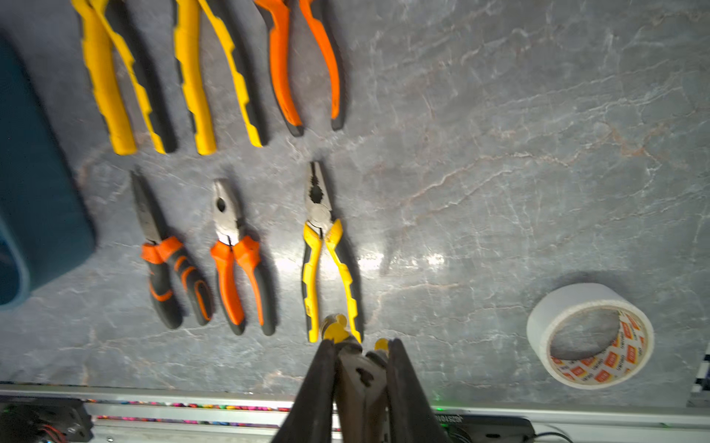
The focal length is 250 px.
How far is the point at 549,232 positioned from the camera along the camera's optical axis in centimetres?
21.9

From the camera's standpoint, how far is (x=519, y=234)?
222 millimetres

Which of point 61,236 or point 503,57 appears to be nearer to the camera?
point 503,57

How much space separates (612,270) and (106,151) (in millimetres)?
487

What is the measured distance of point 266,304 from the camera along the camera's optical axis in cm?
25.6

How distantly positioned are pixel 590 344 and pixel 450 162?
22.3cm

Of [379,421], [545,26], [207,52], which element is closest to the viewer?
[379,421]

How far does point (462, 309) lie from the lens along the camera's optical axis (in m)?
0.250

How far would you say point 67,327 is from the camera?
31.8 cm

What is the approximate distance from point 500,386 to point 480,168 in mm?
226

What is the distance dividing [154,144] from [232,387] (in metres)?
0.280

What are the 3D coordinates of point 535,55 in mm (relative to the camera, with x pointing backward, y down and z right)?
(-184, -110, 132)

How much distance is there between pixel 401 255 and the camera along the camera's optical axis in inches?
9.46

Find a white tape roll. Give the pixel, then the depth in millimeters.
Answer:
[538, 329], 229 millimeters

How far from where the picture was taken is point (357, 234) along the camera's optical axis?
240 mm

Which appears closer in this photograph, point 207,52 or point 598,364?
point 207,52

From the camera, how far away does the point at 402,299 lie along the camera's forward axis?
254mm

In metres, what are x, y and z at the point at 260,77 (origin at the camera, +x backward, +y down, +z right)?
(-0.208, -0.108, -0.081)
